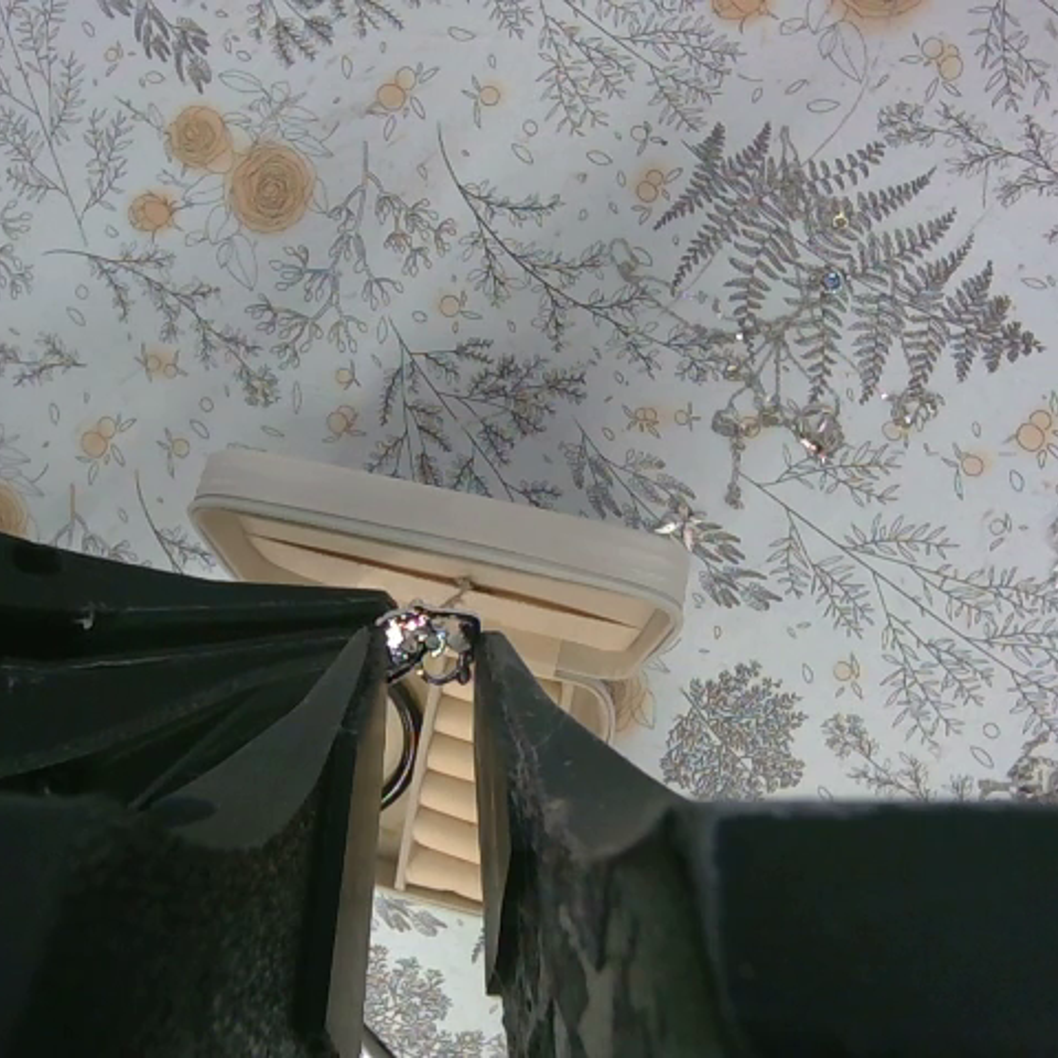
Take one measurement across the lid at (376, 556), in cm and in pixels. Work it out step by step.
Real span ≈ 15.3 cm
Edges: (192, 518), (680, 621)
Apparent span = √((680 - 192)² + (621 - 518)²) = 499 px
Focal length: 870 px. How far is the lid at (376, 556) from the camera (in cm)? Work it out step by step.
Distance = focal length × real span / apparent span = 870 × 15.3 / 499 = 26.7 cm
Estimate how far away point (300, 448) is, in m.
0.380
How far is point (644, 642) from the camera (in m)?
0.294
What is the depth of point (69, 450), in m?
0.395
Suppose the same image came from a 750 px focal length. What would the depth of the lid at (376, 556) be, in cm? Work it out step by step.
Distance = focal length × real span / apparent span = 750 × 15.3 / 499 = 23.0 cm
